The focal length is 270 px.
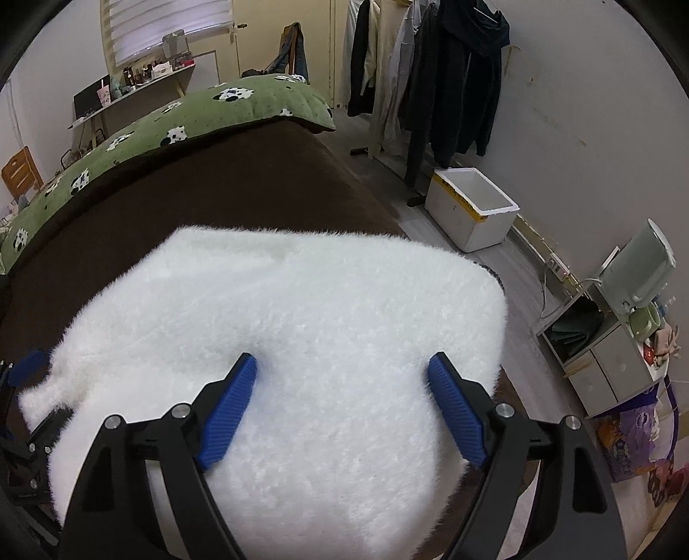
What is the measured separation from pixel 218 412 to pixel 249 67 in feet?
7.816

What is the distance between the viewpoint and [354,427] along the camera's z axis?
8.7 cm

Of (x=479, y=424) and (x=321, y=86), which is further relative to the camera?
(x=321, y=86)

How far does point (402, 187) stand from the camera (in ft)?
4.084

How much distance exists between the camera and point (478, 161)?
1.077 metres

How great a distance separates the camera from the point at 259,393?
0.097 m

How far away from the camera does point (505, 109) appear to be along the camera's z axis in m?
0.786

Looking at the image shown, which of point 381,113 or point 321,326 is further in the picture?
point 381,113

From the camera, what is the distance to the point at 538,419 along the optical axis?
23.29 inches

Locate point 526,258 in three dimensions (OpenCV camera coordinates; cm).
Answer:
(84.1, -12.7, 99.0)

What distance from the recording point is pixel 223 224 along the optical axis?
0.428 metres

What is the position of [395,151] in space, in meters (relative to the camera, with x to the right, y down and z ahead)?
(0.216, -0.553, 0.970)

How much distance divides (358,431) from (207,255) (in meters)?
0.155

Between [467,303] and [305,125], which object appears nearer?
[467,303]

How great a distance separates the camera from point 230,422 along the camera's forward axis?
0.076 metres

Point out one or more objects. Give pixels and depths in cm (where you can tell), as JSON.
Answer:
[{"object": "low cabinet", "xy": [615, 358]}, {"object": "green cow-print quilt", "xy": [181, 116], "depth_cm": 57.1}, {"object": "clothes rack", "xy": [435, 77], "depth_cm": 63.1}, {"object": "white fluffy sweater", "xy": [311, 328], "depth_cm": 11.8}, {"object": "white foam box", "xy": [468, 215], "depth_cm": 88.7}]

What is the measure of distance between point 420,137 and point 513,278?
0.671 meters

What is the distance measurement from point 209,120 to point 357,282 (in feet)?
2.551
